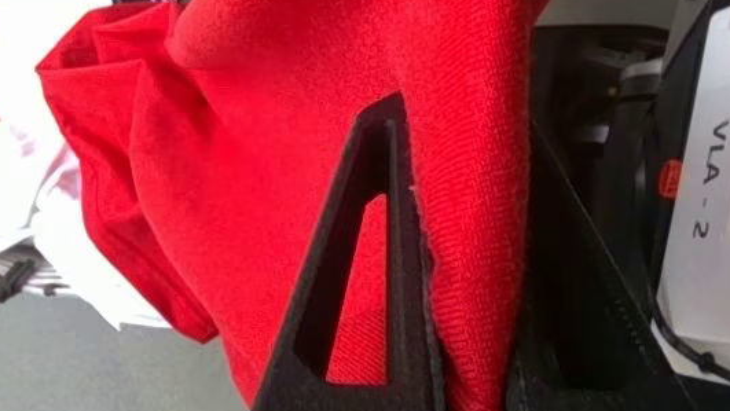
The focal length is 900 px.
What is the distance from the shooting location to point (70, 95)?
56.7cm

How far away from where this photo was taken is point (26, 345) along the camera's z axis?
3.062 ft

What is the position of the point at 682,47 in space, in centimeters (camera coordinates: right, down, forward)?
(18.2, -9.1, 50.7)

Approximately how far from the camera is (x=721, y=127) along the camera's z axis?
455 mm

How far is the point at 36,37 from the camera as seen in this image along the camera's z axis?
61.1 cm

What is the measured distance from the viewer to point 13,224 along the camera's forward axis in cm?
60.9

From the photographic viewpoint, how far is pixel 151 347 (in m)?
0.949

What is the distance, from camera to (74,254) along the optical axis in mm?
609

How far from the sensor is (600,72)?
0.765 metres

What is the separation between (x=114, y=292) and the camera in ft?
1.983
